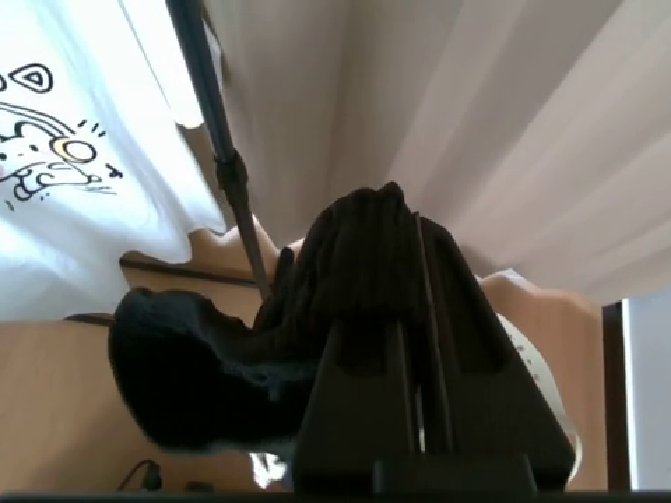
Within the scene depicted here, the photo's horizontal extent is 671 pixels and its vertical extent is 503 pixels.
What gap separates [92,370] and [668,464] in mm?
1410

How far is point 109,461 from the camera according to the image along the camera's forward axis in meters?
1.107

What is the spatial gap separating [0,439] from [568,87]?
4.473 ft

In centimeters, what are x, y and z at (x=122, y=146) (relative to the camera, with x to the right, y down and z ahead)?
(-27.3, -13.6, 60.5)

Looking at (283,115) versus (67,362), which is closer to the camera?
(283,115)

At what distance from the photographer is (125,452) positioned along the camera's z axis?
1.117 m

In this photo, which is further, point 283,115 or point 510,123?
point 283,115

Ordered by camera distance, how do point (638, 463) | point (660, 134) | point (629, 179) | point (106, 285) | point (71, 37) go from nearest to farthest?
point (71, 37)
point (660, 134)
point (629, 179)
point (106, 285)
point (638, 463)

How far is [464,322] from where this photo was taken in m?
0.095

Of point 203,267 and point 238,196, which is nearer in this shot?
point 238,196

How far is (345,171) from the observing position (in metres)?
0.921

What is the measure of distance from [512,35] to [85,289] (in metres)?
0.773

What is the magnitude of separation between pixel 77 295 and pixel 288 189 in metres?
0.440

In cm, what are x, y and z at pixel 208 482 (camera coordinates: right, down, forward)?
(-29.8, 54.9, 109.6)

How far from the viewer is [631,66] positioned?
1.626 ft

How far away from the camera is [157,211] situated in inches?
30.06

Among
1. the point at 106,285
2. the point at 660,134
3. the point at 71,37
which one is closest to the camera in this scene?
the point at 71,37

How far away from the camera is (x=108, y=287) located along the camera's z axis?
84.9cm

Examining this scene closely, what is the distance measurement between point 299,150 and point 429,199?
28.7 cm

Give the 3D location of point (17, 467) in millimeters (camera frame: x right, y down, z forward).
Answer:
(-727, 496, 1088)

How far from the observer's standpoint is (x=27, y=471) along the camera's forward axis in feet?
3.567

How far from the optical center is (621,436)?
1.163 meters

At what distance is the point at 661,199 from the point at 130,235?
37.13 inches
